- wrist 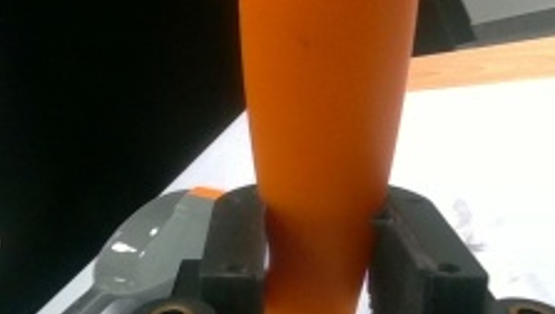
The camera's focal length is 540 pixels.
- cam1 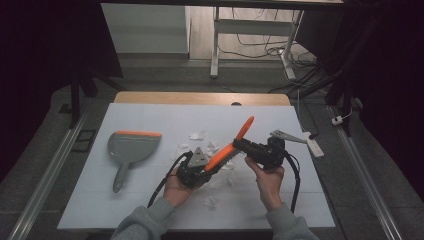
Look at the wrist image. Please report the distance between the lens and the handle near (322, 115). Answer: 86 mm.
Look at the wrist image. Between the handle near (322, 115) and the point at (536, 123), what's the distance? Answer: 332 mm.
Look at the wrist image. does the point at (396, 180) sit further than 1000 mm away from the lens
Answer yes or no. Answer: No.
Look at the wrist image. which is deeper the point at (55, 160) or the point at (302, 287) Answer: The point at (55, 160).
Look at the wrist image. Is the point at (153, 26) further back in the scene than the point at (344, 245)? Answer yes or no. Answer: Yes.
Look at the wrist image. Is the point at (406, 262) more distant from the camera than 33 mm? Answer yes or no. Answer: Yes.
